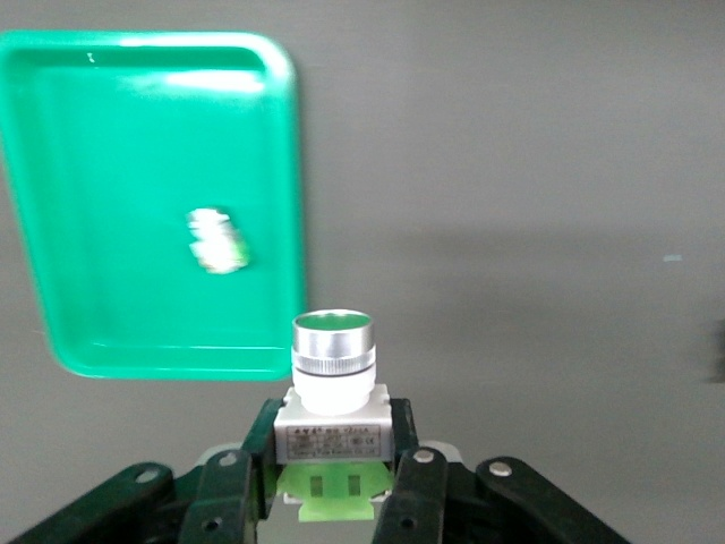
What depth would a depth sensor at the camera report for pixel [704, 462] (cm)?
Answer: About 52.2 centimeters.
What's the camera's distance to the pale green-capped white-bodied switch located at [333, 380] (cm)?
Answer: About 13.7 centimeters.
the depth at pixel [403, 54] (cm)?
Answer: About 39.2 centimeters.
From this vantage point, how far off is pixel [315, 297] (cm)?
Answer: About 46.6 centimeters.
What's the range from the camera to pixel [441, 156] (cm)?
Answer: About 41.8 centimeters.
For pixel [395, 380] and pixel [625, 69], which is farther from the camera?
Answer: Pixel [395, 380].
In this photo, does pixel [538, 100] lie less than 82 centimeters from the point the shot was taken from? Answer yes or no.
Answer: Yes.
